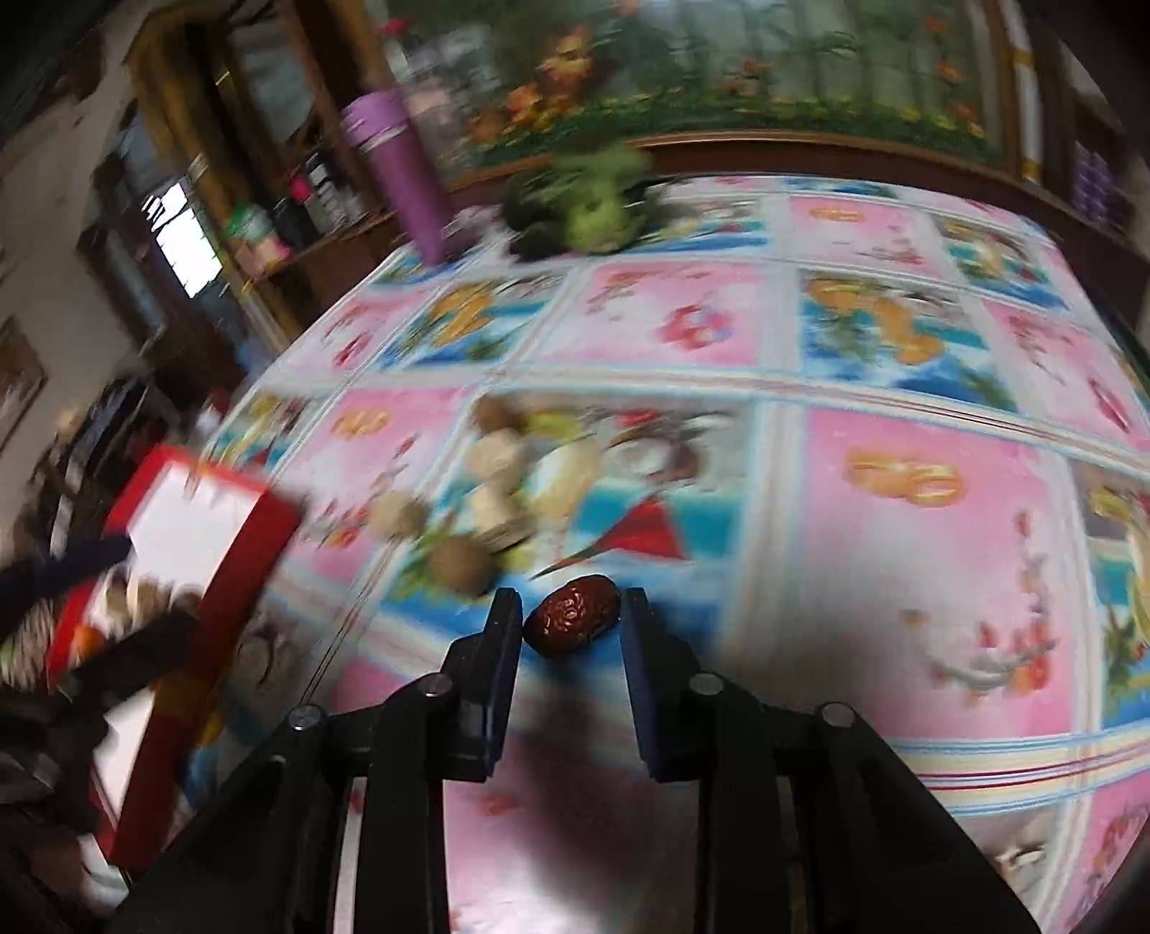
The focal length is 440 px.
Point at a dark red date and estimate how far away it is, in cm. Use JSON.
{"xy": [571, 616], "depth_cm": 11.4}
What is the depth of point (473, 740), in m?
0.067
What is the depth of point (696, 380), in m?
0.193
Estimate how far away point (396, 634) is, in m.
0.151
